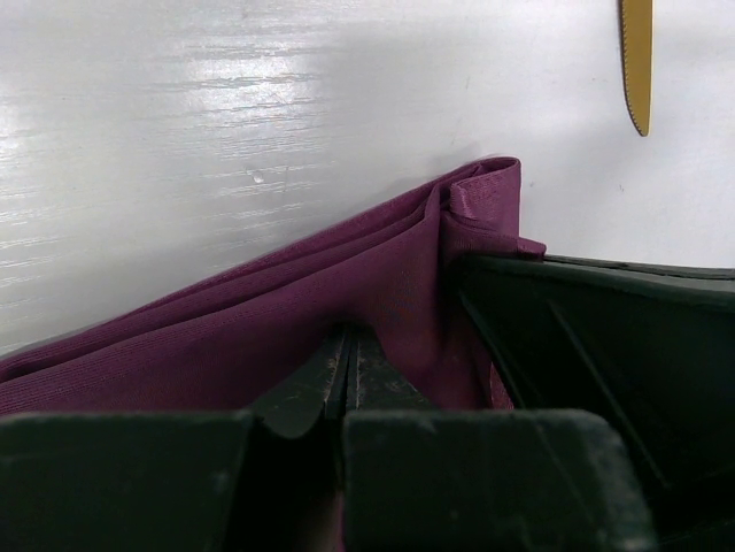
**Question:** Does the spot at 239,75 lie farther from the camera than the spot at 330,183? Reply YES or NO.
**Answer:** NO

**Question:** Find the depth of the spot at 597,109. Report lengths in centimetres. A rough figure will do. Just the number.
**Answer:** 18

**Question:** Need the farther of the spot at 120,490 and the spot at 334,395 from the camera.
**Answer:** spot at 334,395

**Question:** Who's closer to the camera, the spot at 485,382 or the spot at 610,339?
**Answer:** spot at 610,339

